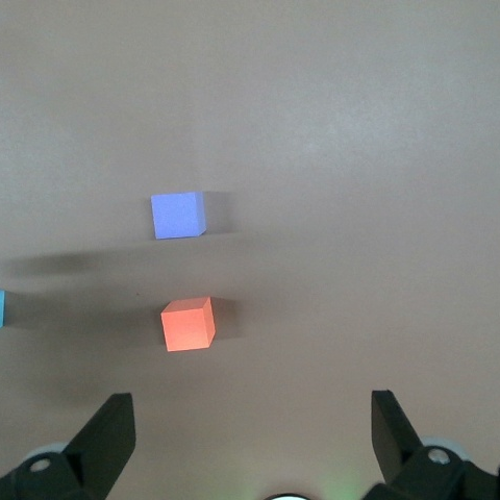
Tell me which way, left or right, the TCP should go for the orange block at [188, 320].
left
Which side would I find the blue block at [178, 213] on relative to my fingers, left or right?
left
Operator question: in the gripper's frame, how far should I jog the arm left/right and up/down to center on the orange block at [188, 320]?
11.7 centimeters to the left; 8.7 centimeters down
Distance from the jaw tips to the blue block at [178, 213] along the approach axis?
39.5 centimeters
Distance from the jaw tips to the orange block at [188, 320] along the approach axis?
40.9 centimeters
